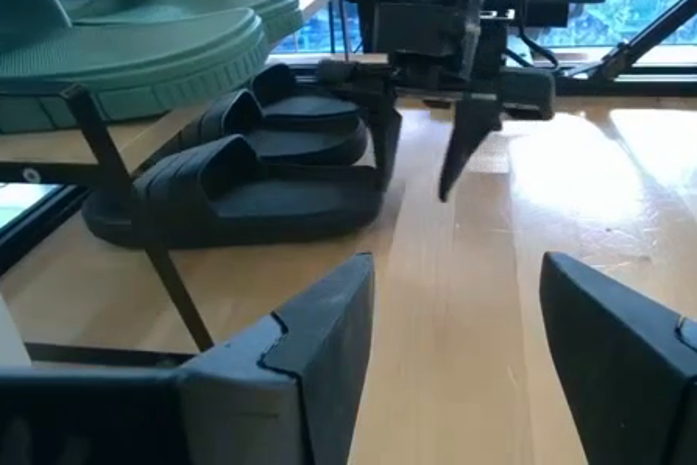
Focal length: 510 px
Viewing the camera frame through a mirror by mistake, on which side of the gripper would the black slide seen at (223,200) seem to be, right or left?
right
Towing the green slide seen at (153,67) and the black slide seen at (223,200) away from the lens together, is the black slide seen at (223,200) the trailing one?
no
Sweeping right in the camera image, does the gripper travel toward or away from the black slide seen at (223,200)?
away from
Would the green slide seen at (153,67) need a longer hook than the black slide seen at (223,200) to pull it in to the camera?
no
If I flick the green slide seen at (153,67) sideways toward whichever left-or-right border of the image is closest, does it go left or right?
left
